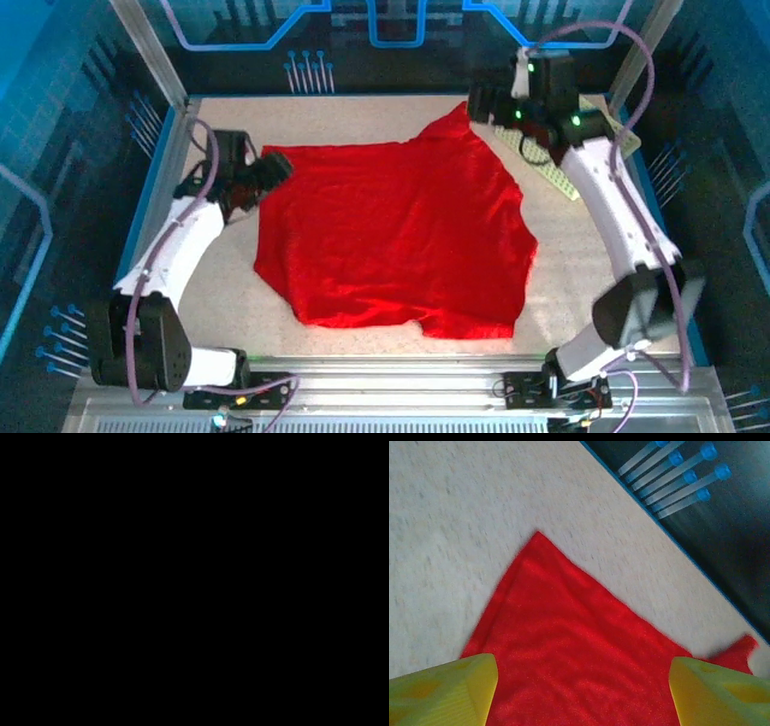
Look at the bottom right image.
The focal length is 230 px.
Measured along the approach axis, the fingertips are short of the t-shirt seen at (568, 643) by 16.6 centimetres.
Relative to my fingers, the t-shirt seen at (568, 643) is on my left.
